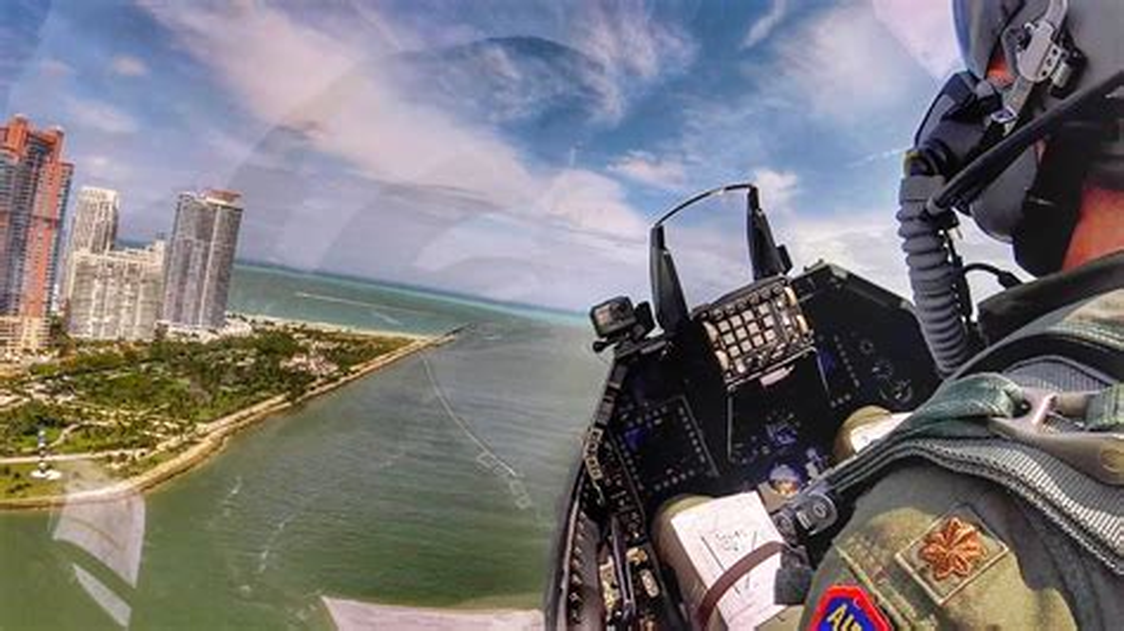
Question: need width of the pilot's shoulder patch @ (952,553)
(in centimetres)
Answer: 5.1 centimetres.

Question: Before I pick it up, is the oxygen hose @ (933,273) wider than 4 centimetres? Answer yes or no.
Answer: Yes.

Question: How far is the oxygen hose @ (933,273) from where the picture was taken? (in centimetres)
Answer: 141.7 centimetres.

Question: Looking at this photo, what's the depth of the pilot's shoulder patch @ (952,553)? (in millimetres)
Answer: 945 millimetres.

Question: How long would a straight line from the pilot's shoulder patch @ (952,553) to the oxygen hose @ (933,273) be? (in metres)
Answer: 0.536 metres.

